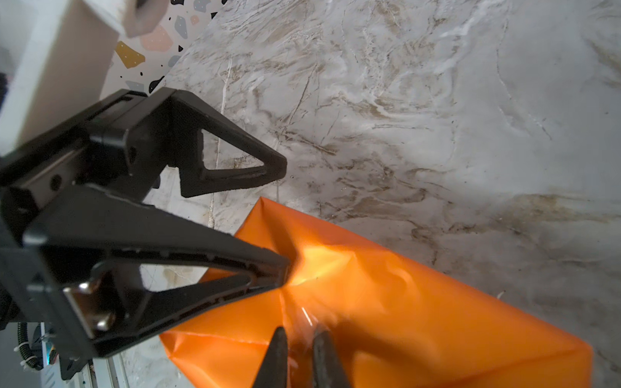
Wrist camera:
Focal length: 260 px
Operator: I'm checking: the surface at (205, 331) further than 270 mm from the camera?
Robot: Nope.
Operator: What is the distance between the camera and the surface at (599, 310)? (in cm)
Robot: 16.4 cm.
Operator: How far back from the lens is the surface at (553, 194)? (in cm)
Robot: 19.3 cm.
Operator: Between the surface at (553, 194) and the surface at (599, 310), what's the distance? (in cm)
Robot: 7.2 cm.
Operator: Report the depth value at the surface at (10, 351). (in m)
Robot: 0.376 m.
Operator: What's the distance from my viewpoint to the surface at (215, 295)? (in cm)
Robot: 10.5 cm.
